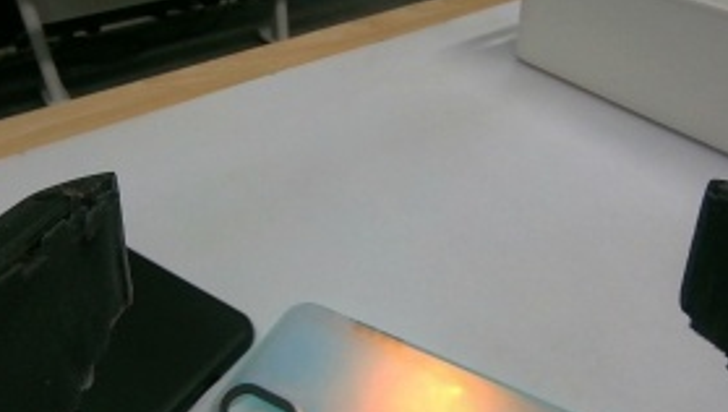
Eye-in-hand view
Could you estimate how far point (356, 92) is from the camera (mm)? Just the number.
453

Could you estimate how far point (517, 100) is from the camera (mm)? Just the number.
445

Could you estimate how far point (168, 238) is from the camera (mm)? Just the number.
316

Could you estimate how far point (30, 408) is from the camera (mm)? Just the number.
64

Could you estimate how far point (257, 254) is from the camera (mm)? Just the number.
308

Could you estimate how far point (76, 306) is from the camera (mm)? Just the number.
73

